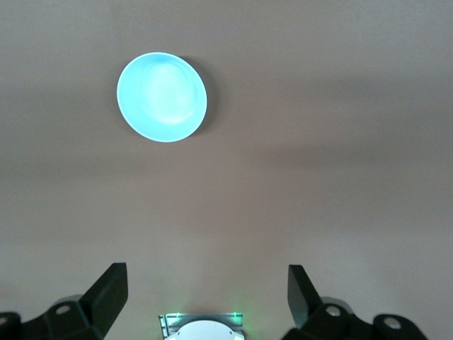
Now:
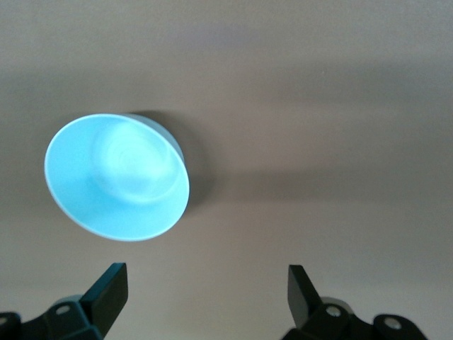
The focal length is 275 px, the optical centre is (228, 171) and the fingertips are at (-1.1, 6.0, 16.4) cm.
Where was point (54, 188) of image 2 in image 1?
[120, 101]
